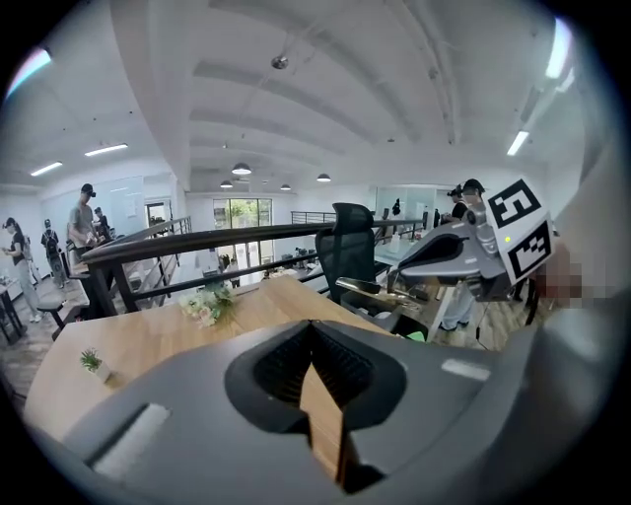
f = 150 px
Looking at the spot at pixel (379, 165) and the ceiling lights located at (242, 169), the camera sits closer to the ceiling lights located at (242, 169).
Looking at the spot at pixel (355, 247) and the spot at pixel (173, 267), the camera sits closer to the spot at pixel (355, 247).
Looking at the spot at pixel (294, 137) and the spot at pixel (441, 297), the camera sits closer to the spot at pixel (441, 297).
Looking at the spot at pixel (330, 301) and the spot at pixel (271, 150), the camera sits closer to the spot at pixel (330, 301).
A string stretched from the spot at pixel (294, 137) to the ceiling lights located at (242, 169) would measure 218 centimeters.
